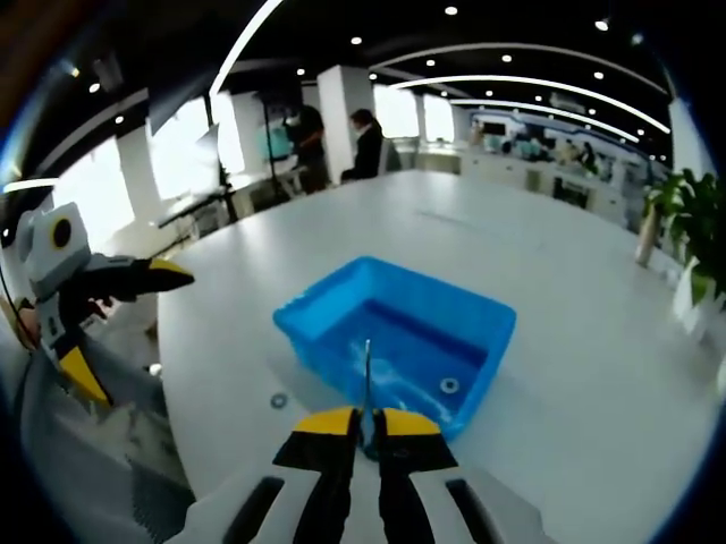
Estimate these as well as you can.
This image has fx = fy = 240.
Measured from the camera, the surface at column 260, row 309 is 30 cm away.
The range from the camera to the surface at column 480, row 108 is 410 cm.
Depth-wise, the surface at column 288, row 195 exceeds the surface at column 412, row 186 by 154 cm.
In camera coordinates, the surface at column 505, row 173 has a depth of 196 cm.
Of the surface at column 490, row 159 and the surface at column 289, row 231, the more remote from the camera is the surface at column 490, row 159.
